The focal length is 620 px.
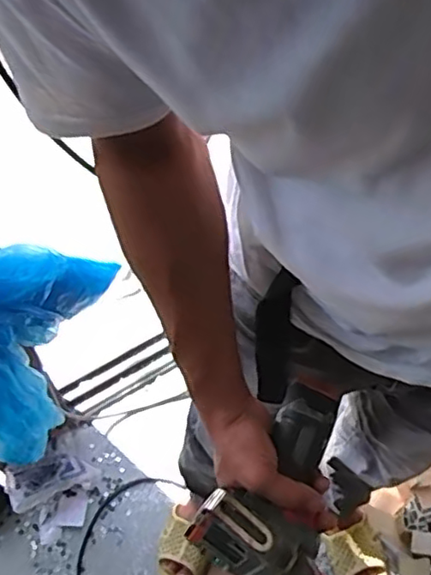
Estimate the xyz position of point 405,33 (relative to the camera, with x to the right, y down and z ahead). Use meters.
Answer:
(0.070, -0.092, 0.239)

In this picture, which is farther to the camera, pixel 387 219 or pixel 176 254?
pixel 176 254

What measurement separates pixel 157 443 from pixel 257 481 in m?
0.86

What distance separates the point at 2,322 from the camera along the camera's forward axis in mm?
742

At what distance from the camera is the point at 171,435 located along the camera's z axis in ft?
4.35

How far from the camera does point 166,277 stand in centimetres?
50.3

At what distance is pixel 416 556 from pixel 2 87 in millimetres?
1664

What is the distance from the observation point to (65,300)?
0.83m

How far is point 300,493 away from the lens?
48.1 centimetres

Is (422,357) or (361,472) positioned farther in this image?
(361,472)

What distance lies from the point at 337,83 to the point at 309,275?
0.16 meters

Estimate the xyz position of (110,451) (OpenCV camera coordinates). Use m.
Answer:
(-0.227, 0.353, 1.295)

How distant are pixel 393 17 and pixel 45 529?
3.897ft

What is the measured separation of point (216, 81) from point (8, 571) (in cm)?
114.5

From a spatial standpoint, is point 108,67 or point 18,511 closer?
point 108,67

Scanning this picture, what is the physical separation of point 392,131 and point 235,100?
0.235ft

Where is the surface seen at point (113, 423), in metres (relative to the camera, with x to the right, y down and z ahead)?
(-0.226, 0.302, 1.343)

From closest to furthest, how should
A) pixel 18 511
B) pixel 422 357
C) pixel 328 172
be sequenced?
1. pixel 328 172
2. pixel 422 357
3. pixel 18 511

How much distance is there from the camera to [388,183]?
32.2 centimetres

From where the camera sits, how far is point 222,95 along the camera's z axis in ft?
0.94

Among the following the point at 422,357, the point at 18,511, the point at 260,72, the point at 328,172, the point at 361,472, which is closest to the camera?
the point at 260,72

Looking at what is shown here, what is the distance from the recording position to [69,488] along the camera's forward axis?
1213mm

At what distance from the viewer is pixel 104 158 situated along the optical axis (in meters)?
0.46
